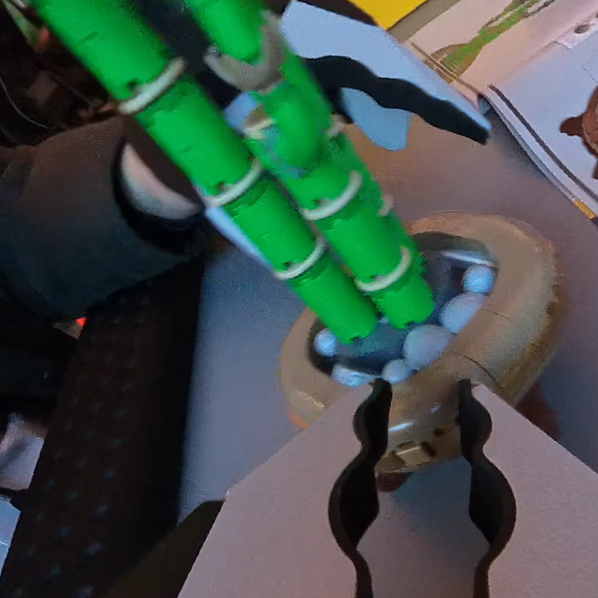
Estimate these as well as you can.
(1) What depth does the camera see pixel (156,352) at? Give it in centimeters. Round it.
Solution: 36 centimeters
(2) If you measured straight from pixel (156,352) to the pot at pixel (520,328) with a ruler, what would you get? Give it in centimeters. Round it.
Solution: 25 centimeters
(3) The pot at pixel (520,328) is how far from the camera? Give it in centimeters. Round it.
Solution: 15 centimeters
(4) Pixel (395,535) vs pixel (353,161): how much deeper into the scene is the first? Give it in centimeters. Round it.
Solution: 3 centimeters
(5) Compute the depth of pixel (303,406) in camera coordinates. Give it in centimeters. Round it.
Solution: 19 centimeters
(6) Determine whether pixel (576,373) is positioned farther from the camera than pixel (480,551).
Solution: yep
(7) Find the real distance, not the image one, between pixel (576,373) and pixel (395,535). Give it in centimeters. Round it.
Solution: 9 centimeters
